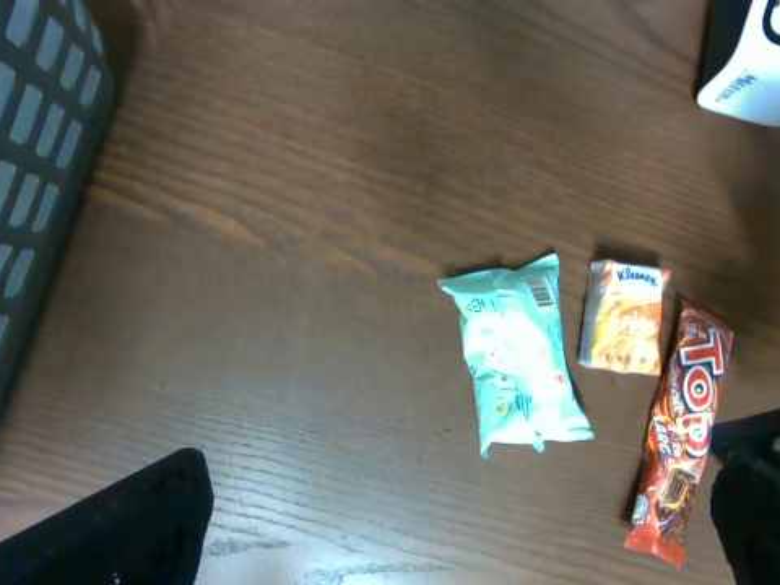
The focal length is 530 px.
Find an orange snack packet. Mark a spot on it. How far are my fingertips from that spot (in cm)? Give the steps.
Where the fingertips would meet: at (453, 480), depth ≈ 9.5 cm
Orange snack packet: at (619, 348), depth ≈ 34.8 cm
Ahead = object depth − fingertip depth = 34.8 − 9.5 = 25.3 cm
Right of the fingertips ≈ 10.7 cm
Down from the fingertips ≈ 0.2 cm
Total distance = √(ahead² + right² + down²) = √(25.3² + 10.7² + 0.2²) = 27.5 cm
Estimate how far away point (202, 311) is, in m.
0.33
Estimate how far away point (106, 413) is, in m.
0.32
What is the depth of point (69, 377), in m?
0.32
